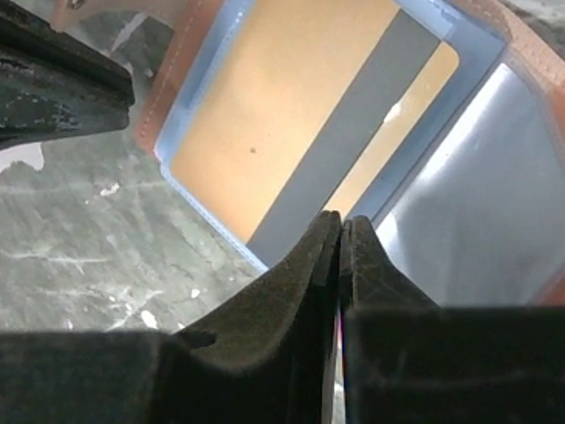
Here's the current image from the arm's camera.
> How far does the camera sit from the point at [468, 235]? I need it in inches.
6.2 in from the camera.
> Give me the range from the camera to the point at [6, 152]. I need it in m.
It's roughly 0.253 m from the lens.
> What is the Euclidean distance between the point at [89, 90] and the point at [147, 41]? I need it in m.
Straight line: 0.045 m.
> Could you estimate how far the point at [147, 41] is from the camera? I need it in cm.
Estimated at 19.7 cm.
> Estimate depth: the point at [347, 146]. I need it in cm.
It's roughly 16.1 cm from the lens.
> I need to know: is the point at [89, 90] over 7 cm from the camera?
Yes.
